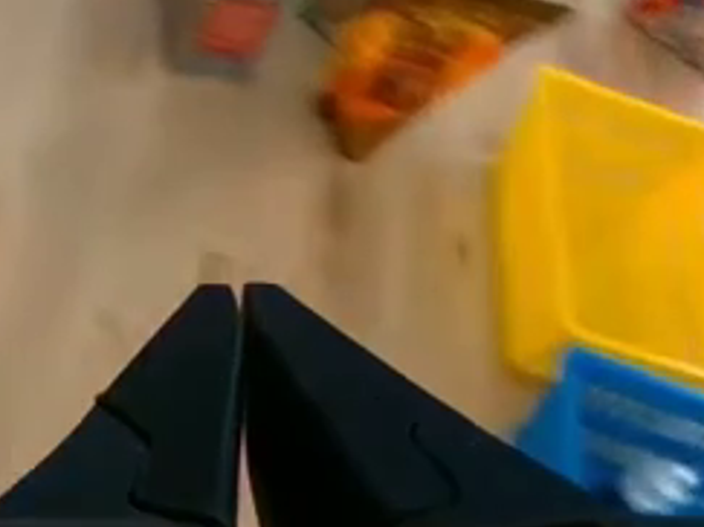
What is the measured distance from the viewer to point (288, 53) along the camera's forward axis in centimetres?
49.1

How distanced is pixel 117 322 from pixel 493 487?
1.047 ft

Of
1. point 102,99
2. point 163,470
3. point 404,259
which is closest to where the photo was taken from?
point 163,470

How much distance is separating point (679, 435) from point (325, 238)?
0.536 feet

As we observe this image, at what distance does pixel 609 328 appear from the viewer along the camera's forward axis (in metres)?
0.486

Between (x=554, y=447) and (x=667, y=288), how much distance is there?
0.160 m

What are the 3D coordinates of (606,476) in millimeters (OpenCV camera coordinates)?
(100, 85, 418)

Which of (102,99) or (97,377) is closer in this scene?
(97,377)

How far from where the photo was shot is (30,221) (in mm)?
373

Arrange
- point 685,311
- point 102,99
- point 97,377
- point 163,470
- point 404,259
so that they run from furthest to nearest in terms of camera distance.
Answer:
point 685,311, point 404,259, point 102,99, point 97,377, point 163,470

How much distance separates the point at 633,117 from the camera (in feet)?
1.637

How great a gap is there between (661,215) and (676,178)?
0.81 inches

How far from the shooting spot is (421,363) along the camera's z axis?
428 mm

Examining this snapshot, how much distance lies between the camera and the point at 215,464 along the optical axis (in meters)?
0.068

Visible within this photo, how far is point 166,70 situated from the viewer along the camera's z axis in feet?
1.472

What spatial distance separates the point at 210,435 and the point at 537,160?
15.78 inches

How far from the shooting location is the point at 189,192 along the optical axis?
1.372 feet

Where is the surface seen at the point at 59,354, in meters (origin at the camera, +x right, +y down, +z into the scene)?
(-0.111, 0.035, 0.351)

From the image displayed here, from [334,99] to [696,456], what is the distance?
0.216 m

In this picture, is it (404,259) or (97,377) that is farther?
(404,259)

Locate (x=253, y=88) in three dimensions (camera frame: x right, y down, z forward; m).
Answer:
(-0.049, -0.087, 0.466)

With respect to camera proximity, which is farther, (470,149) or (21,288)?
(470,149)

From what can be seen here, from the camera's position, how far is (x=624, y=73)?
611 millimetres
